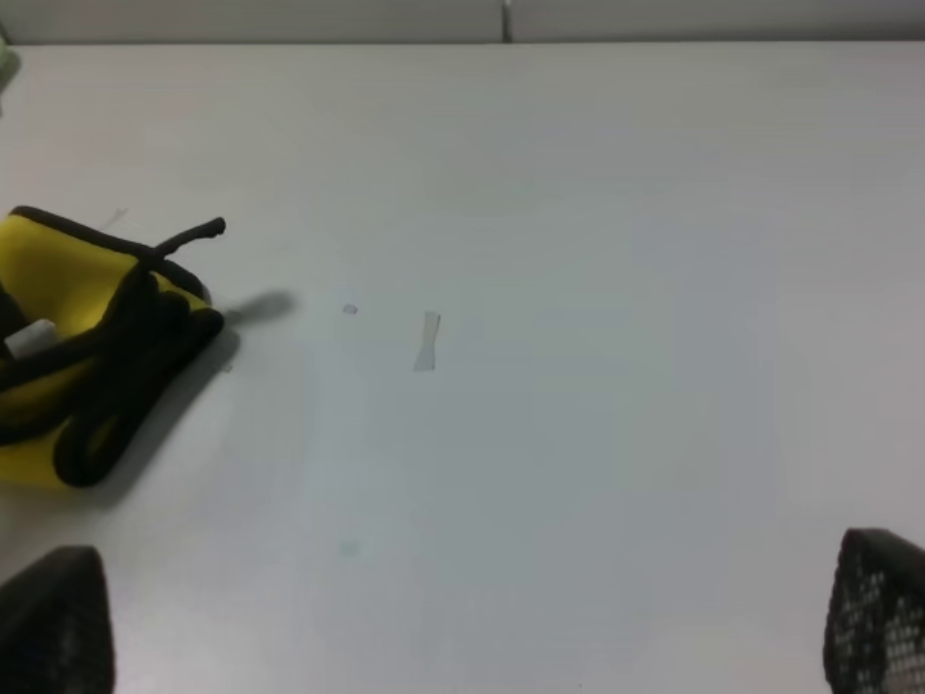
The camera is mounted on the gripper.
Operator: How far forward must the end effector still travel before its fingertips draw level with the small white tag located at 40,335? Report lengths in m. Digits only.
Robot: 0.253
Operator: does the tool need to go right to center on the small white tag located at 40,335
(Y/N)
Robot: N
